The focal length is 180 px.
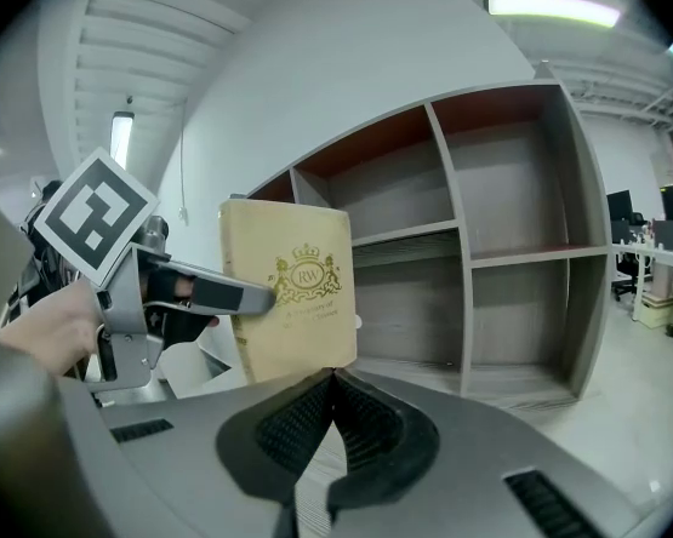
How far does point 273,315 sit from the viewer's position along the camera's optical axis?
0.172 meters

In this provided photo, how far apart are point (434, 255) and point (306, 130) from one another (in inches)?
21.60

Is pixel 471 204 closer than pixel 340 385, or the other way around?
pixel 340 385

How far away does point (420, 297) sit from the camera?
42.5 centimetres

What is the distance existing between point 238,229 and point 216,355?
1.686m

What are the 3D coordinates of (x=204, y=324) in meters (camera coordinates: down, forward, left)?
(0.047, 0.135, 0.115)

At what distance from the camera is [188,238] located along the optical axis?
1.179m

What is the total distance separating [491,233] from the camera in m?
0.312

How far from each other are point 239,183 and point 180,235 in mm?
1066

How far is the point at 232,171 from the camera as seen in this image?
2.500 feet

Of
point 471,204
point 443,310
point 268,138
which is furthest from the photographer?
point 268,138

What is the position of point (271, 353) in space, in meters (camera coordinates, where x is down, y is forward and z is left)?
(0.085, 0.170, 0.067)

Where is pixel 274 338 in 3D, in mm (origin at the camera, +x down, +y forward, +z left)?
(70, 172, 63)

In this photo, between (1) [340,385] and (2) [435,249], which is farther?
(2) [435,249]

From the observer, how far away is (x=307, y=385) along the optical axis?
0.083m

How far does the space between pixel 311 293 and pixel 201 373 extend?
1.399 metres

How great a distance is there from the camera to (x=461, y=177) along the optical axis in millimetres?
324

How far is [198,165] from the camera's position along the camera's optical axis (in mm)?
970

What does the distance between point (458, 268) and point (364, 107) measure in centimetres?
49.1

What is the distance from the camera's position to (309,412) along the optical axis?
0.075m

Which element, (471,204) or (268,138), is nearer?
(471,204)

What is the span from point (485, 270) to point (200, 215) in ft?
4.640

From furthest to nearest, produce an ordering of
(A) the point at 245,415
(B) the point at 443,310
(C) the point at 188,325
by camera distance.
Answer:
1. (B) the point at 443,310
2. (C) the point at 188,325
3. (A) the point at 245,415
